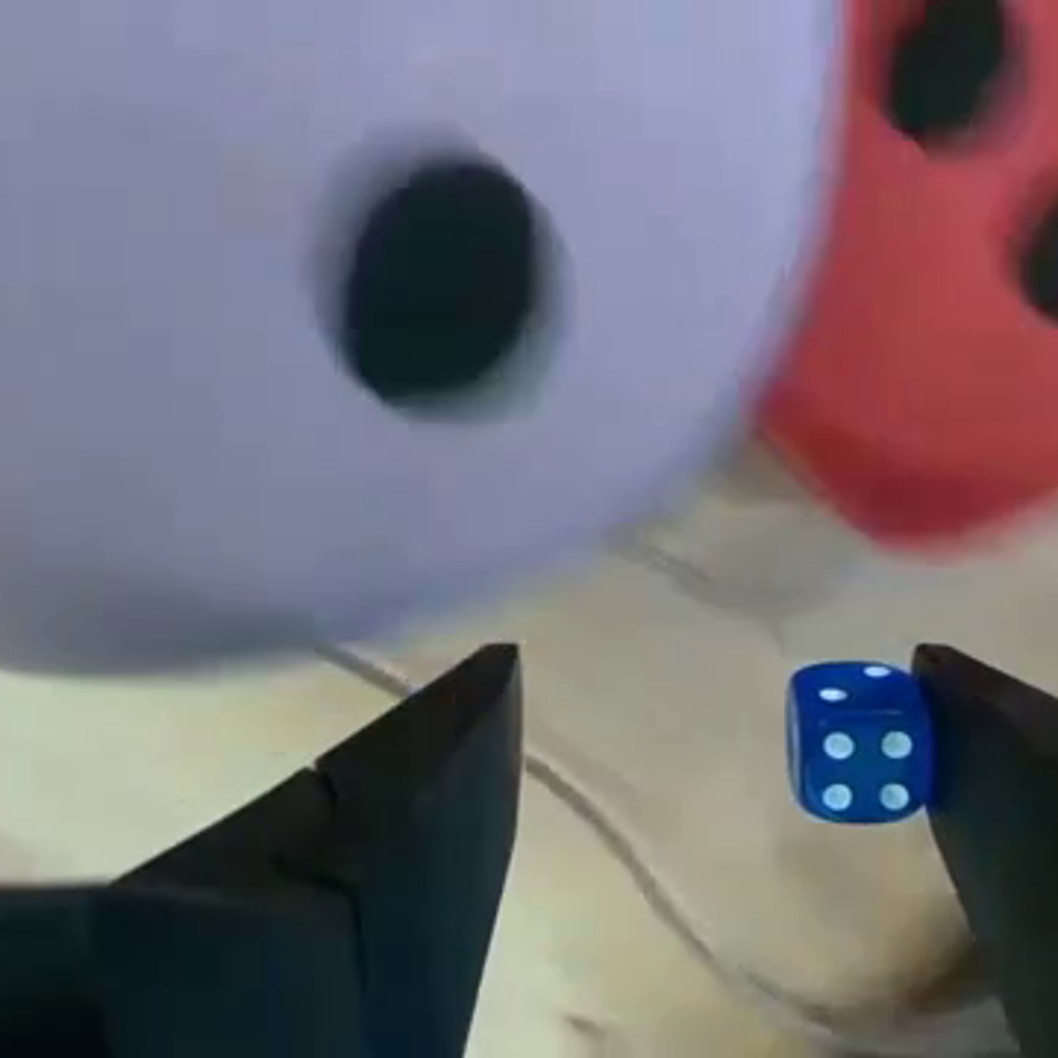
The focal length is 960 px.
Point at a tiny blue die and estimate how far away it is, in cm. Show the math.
Location: (856, 700)
Opposite edges: (861, 662), (861, 821)
Size in pixels = 821 - 662 = 159 px
Real size ≈ 1.6 cm
Depth = focal length * real size / size in pixels = 960 * 1.6 / 159 = 9.7 cm
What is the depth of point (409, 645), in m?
0.210
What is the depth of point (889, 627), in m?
0.210
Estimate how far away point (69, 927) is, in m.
0.034
